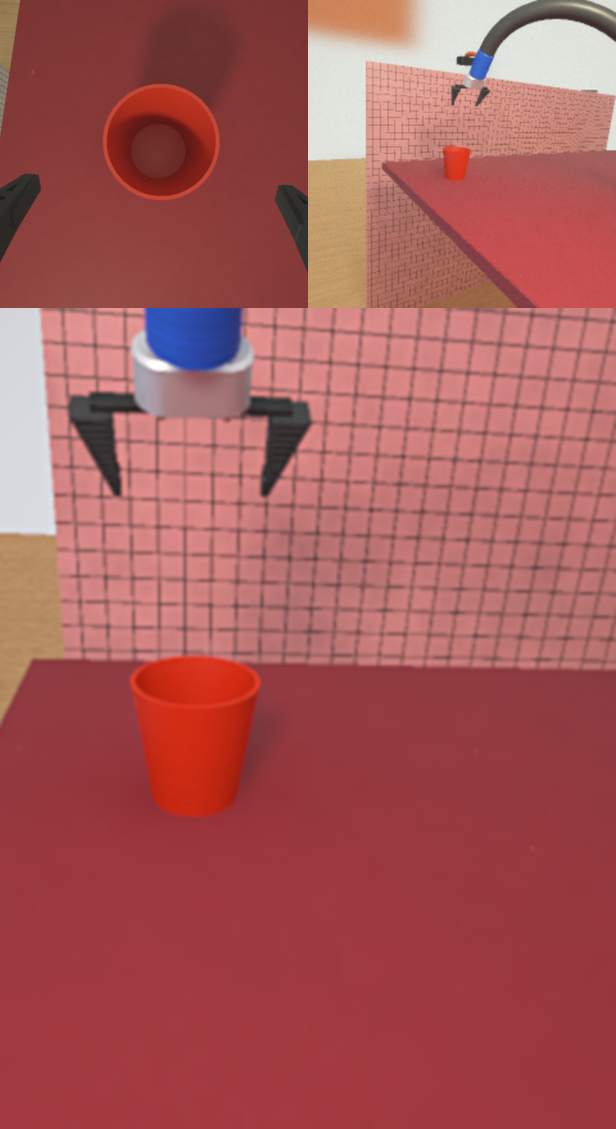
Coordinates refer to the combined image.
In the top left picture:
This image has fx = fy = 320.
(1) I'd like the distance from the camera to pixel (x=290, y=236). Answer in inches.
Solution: ~13.4 inches
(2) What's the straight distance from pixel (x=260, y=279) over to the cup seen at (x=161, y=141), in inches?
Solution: ~7.1 inches
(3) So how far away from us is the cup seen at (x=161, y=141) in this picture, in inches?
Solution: ~13.5 inches
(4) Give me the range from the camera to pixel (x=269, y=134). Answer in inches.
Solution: ~13.8 inches
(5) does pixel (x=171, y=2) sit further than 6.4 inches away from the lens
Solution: Yep
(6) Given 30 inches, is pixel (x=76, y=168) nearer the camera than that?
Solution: Yep
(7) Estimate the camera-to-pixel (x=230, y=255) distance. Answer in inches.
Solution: ~13.4 inches
